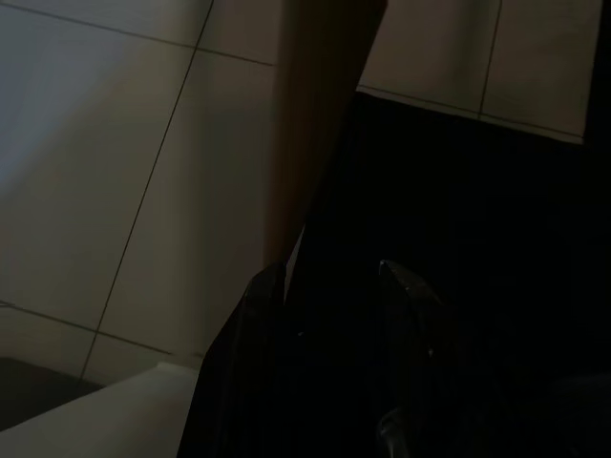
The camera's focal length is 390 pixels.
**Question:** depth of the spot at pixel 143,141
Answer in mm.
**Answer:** The camera is 794 mm from the spot at pixel 143,141.

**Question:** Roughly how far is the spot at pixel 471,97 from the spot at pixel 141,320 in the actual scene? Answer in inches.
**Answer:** Straight line: 30.7 in.

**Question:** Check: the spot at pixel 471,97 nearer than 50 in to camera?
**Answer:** Yes.

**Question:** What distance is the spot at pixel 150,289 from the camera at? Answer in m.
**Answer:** 0.729 m, roughly.

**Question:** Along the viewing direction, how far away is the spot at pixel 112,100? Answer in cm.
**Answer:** I'd say 81.7 cm.

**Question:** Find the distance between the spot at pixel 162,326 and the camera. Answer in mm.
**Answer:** Approximately 715 mm.

